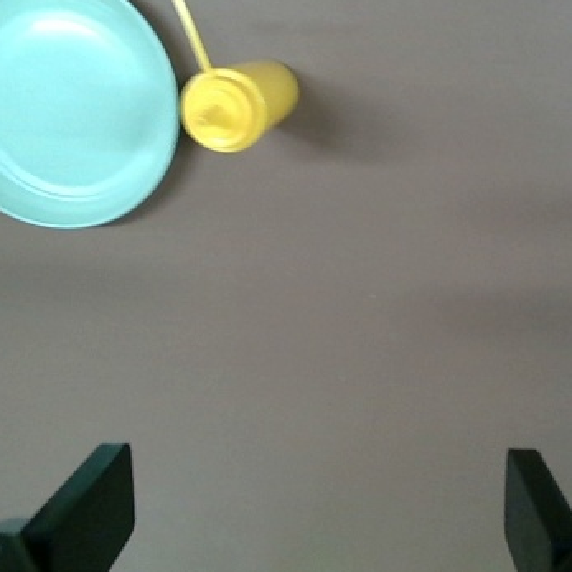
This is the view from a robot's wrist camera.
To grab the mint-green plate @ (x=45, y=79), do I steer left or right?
Left.
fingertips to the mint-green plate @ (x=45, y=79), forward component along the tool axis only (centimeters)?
35.2 cm.
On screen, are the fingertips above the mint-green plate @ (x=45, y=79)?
No.
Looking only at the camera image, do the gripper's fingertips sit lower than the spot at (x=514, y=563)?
No.
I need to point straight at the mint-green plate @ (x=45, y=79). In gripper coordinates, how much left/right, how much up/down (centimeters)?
Left 23.7 cm, up 13.8 cm.
